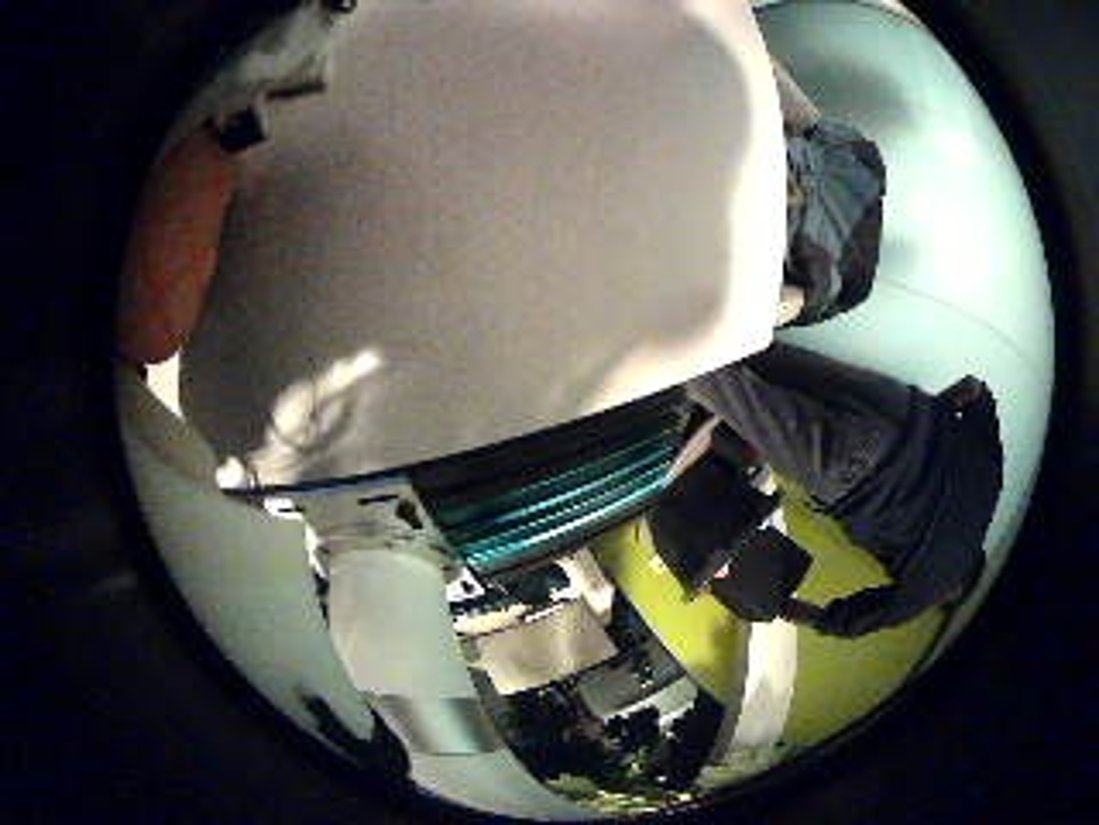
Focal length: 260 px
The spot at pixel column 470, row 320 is 0 mm above the tabletop.
